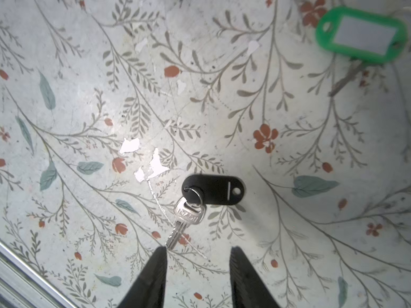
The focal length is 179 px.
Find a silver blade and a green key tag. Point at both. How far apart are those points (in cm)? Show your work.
Silver blade: at (175, 235), depth ≈ 15.7 cm
Green key tag: at (361, 34), depth ≈ 10.5 cm
Offset in the image plane ≈ 17.6 cm
Depth offset = 15.7 − 10.5 = 5.2 cm
Total distance = √(offset in the image plane² + depth offset²) = √(17.6² + 5.2²) = 18.4 cm
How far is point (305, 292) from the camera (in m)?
0.16
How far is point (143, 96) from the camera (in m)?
0.13
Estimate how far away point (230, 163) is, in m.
0.14
